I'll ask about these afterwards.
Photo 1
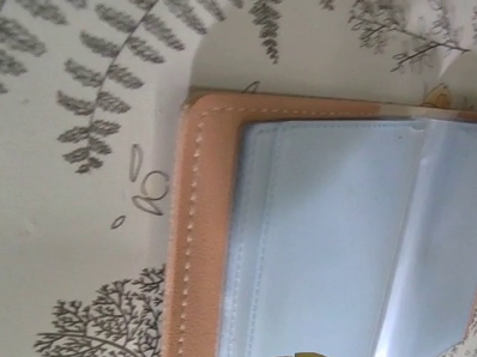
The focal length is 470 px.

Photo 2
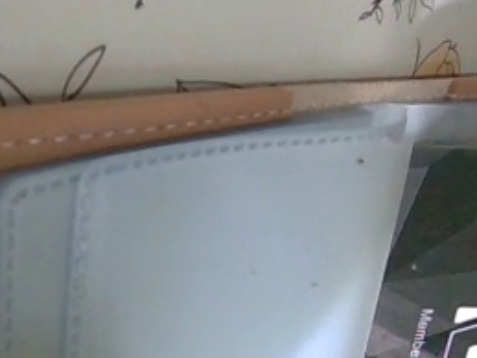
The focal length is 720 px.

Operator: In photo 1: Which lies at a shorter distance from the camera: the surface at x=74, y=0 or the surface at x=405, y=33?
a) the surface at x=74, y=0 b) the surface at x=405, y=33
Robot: a
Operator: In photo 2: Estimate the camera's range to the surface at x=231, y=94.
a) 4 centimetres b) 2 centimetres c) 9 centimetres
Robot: c
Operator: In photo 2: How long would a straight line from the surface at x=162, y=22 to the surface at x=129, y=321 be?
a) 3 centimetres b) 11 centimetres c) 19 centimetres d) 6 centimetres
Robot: a
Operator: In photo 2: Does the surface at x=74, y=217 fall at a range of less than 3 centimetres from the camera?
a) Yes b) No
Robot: b
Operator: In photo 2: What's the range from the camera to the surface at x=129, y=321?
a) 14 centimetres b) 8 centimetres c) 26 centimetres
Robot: b
